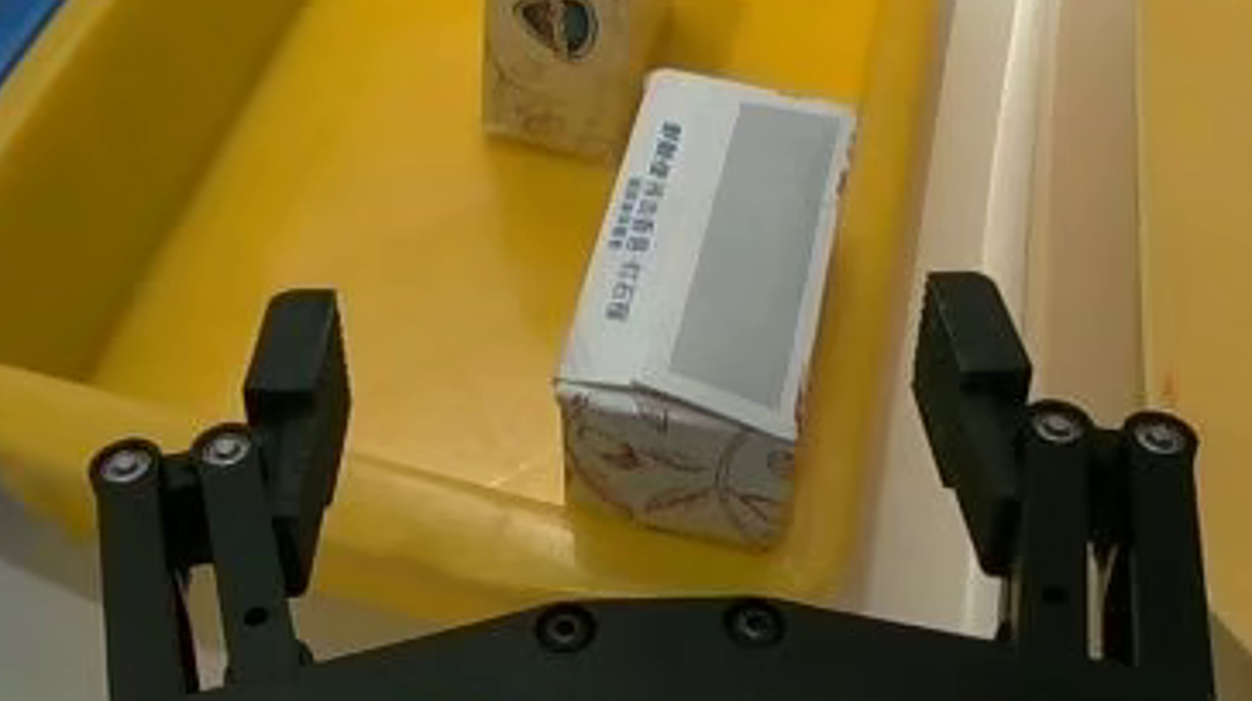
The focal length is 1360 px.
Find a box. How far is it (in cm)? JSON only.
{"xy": [686, 362], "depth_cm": 18.0}
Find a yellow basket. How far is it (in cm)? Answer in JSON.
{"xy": [235, 121], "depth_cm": 33.9}
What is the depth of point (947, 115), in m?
0.343
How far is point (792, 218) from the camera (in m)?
0.194
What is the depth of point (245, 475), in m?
0.147
